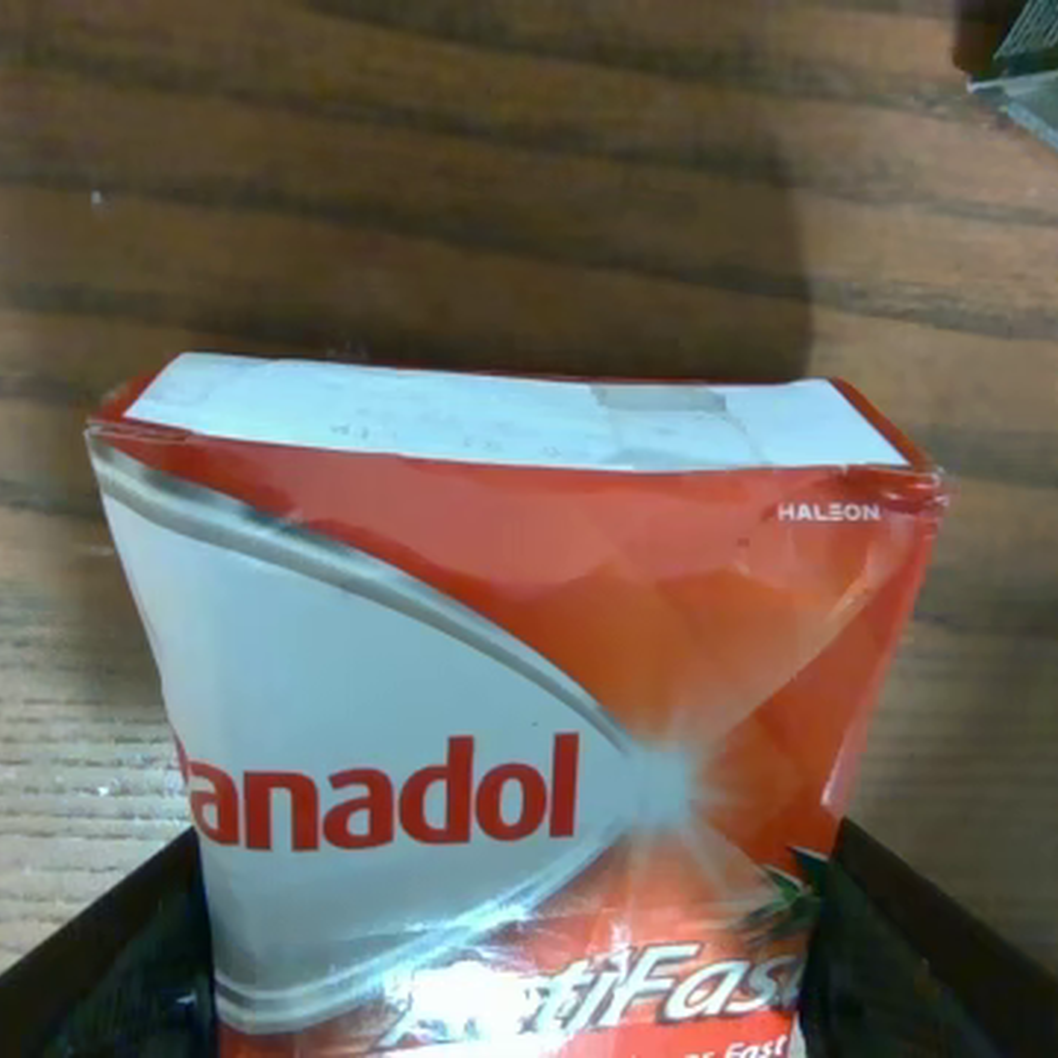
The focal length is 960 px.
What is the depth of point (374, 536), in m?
0.065
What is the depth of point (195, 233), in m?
0.098
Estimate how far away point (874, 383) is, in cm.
11.1
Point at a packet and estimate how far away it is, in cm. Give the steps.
Position in the image: (527, 598)
Edge pixels: (168, 705), (868, 705)
Span in pixels = 868 − 168 = 700 px
Actual span ≈ 5.3 cm
Depth = focal length × actual span / span in pixels = 960 × 5.3 / 700 = 7.3 cm
